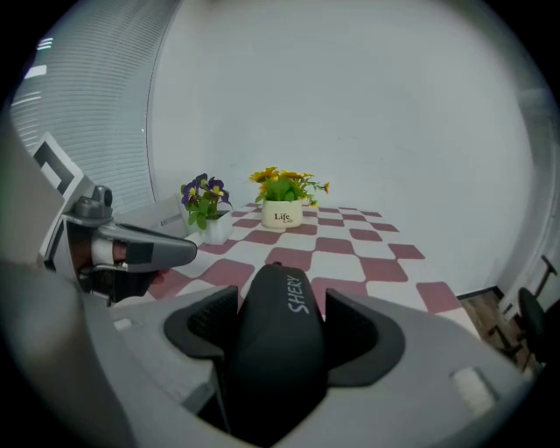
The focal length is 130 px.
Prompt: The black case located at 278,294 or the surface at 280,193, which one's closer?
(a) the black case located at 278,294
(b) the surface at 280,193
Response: a

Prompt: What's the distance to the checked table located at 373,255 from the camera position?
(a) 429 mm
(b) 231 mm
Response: b

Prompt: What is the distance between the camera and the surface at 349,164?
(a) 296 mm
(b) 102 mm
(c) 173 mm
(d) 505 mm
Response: d

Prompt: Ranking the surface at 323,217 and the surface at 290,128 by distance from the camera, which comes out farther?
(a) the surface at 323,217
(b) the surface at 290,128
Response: b

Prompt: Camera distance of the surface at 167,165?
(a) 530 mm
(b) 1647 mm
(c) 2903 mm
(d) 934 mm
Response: a

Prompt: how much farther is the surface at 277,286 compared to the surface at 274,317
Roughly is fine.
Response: 29 mm

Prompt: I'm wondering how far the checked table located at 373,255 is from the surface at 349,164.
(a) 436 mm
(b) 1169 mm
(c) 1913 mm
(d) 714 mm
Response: a

